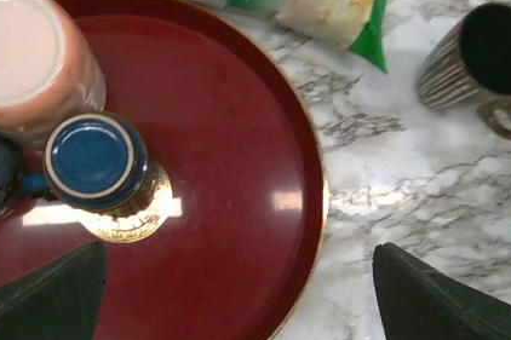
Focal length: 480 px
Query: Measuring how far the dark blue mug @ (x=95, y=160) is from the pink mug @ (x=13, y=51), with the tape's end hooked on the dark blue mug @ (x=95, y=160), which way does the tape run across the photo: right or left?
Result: left
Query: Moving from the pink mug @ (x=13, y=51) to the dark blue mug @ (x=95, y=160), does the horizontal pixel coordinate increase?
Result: yes
